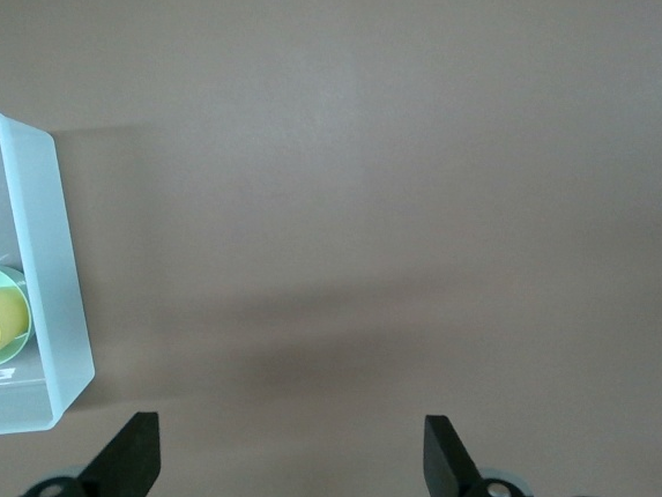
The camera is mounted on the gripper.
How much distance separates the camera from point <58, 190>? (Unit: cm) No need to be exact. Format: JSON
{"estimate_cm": 50}

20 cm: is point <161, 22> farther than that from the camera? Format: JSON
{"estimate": true}

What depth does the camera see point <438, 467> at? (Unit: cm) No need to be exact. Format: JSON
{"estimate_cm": 13}

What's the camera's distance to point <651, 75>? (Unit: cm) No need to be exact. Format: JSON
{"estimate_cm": 53}

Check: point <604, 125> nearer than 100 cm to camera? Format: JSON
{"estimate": true}

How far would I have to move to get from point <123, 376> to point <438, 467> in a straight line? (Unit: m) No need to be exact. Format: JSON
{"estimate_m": 0.52}

